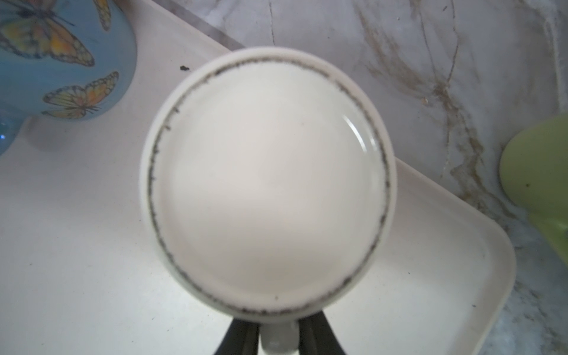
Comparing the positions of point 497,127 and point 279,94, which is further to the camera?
point 497,127

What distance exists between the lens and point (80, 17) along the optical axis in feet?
0.30

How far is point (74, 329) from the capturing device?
13.4 cm

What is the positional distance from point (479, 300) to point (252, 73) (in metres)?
0.21

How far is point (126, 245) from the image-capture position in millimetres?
134

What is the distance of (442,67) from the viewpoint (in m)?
0.14

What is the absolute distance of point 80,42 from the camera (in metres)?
0.10

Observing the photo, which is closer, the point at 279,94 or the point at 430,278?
the point at 279,94

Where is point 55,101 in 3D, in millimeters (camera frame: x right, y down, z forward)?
(-120, -37, 106)

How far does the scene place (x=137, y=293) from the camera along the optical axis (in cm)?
13.5

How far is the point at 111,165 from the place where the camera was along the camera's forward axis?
13.3 centimetres

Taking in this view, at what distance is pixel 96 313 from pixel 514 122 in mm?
323

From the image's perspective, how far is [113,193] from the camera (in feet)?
0.44

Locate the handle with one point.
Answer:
(279, 342)

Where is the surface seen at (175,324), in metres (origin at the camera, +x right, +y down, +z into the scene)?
(-0.072, 0.095, 0.137)

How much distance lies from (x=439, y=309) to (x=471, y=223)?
6.3 centimetres

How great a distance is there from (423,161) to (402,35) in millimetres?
86
